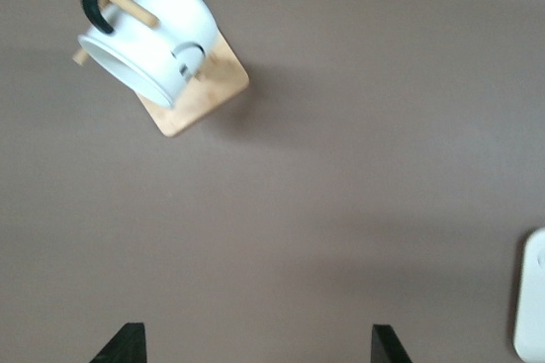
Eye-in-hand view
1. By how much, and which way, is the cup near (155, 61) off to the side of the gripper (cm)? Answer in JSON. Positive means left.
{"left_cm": 9.5}
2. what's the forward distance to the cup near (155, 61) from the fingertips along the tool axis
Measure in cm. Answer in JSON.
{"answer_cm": 16.6}
